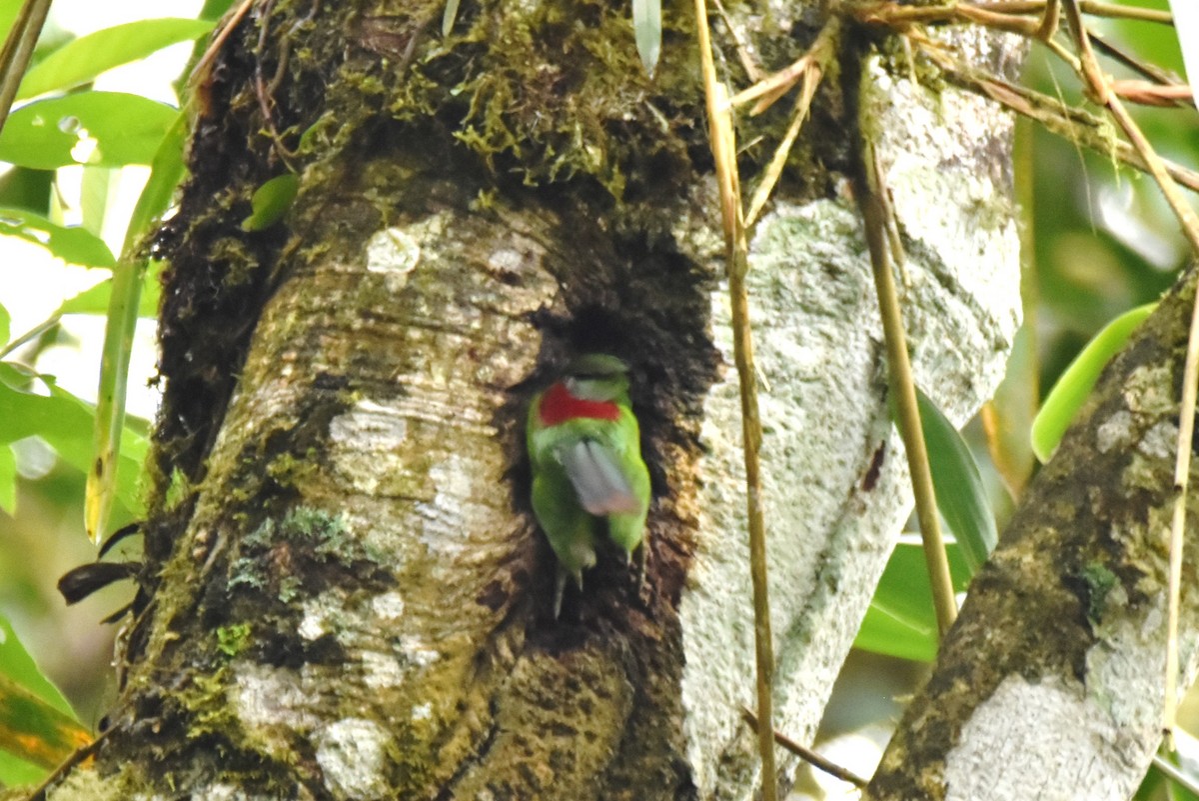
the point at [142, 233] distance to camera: 45.9 in
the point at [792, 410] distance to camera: 41.5 in
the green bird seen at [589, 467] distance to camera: 39.8 in
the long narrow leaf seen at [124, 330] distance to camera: 45.1 in
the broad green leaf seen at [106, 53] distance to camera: 53.6 in
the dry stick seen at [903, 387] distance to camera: 41.4 in
